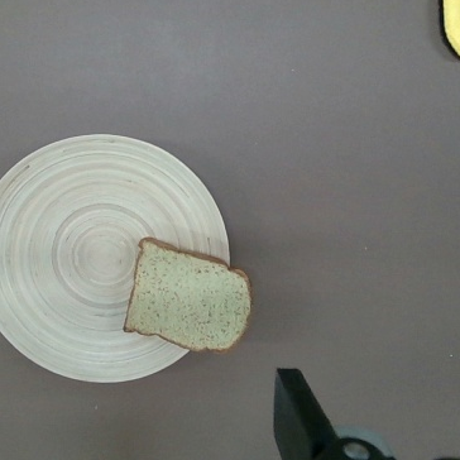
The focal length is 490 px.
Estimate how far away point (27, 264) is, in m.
0.593
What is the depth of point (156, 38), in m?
0.573
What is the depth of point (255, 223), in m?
0.599
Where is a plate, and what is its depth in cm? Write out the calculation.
Position in the image: (65, 221)
Opposite edges: (44, 366), (148, 144)
Size in the image = √((148 - 44)² + (366 - 144)²) = 245 px
Actual size ≈ 29.5 cm
Depth = focal length × actual size / size in the image = 490 × 29.5 / 245 = 59.0 cm
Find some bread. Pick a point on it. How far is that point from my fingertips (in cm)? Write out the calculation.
Where the fingertips would meet: pixel (132, 377), depth ≈ 16.4 cm
Bread: pixel (191, 301), depth ≈ 56.1 cm
Ahead = object depth - fingertip depth = 56.1 - 16.4 = 39.7 cm
Right of the fingertips ≈ 4.3 cm
Down from the fingertips ≈ 6.2 cm
Total distance = √(ahead² + right² + down²) = √(39.7² + 4.3² + 6.2²) = 40.4 cm
